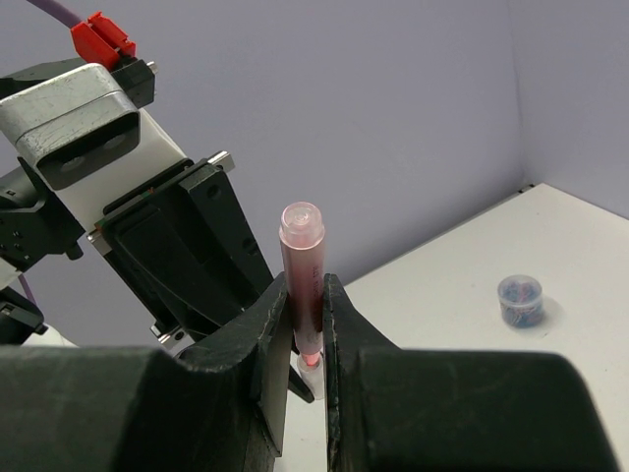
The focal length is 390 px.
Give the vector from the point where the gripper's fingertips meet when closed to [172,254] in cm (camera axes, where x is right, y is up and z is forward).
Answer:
(-6.5, 0.9, 3.2)

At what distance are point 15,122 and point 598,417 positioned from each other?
0.558 feet

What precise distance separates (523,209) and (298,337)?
0.751 m

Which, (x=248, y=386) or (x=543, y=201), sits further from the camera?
(x=543, y=201)

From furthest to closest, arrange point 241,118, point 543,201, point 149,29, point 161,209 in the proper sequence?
point 543,201 → point 241,118 → point 149,29 → point 161,209

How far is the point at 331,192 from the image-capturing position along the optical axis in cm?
73.2

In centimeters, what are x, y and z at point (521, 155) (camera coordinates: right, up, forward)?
(43.2, 17.0, 83.3)

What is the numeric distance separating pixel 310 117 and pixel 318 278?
58.5cm

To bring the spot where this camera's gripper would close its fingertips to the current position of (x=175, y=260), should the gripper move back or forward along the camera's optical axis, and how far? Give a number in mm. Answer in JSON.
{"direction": "forward", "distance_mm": 33}

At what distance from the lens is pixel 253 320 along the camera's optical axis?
96 millimetres

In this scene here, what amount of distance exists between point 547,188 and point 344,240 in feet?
1.426

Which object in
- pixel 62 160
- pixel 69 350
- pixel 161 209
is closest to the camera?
pixel 69 350

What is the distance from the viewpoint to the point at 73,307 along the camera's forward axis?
688 millimetres

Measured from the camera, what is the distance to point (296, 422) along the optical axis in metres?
0.582

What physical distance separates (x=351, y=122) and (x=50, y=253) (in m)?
0.524

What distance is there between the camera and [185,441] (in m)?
0.044

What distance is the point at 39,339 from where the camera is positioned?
435 millimetres

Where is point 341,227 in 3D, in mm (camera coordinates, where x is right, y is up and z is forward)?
(38, 13, 772)

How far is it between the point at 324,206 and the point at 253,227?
141 millimetres

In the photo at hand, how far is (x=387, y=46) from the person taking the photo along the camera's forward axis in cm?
64.7

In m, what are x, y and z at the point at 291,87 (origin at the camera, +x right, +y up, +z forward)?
(-0.051, 0.240, 0.629)

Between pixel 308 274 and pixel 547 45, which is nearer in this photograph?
pixel 308 274

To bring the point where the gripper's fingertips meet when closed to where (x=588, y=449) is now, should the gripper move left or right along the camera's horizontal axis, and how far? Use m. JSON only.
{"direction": "right", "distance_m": 0.026}

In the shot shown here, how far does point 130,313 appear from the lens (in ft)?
2.385

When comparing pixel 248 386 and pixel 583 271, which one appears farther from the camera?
pixel 583 271

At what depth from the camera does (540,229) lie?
0.708 meters

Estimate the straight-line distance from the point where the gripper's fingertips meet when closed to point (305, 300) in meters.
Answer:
0.028
